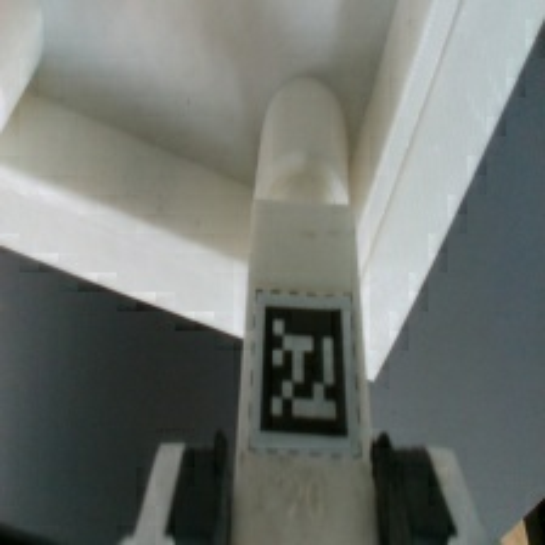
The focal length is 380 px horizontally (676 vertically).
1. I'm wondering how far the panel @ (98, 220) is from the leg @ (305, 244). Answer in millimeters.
It's about 90 millimeters.
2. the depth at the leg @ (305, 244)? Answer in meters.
I'd say 0.088 meters.
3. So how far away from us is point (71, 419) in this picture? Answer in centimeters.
Looks like 26.3 centimeters.
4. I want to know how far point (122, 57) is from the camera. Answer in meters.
The camera is 0.140 meters from point (122, 57).
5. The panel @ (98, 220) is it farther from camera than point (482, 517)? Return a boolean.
false
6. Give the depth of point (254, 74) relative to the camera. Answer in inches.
Around 5.4 inches.
